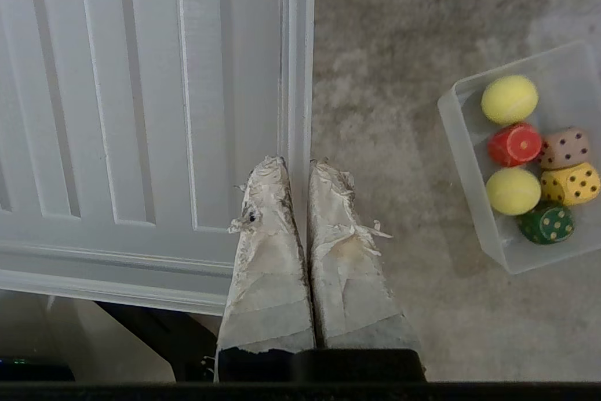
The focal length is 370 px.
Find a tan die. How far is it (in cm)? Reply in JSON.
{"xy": [564, 148], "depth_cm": 49.2}
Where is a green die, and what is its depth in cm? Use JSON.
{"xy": [547, 223], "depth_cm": 50.1}
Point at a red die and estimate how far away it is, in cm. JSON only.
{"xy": [516, 145], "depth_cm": 49.6}
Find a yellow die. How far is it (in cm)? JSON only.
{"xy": [570, 184], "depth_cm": 49.4}
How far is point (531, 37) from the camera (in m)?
0.54
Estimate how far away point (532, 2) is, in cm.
53.4
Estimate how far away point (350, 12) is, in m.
0.55
